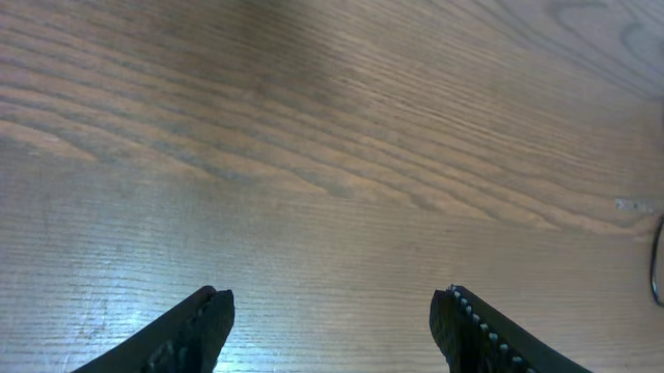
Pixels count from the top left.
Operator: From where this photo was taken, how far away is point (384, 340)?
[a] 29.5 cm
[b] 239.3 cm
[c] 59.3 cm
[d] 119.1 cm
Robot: a
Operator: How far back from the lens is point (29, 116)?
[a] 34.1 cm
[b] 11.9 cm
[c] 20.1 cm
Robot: c
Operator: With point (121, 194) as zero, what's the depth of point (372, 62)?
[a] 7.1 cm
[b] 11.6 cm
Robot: a
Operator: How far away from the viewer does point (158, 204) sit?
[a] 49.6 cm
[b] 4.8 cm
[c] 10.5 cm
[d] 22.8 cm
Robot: d
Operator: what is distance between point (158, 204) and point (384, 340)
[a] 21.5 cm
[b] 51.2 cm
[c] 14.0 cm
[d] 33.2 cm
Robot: a
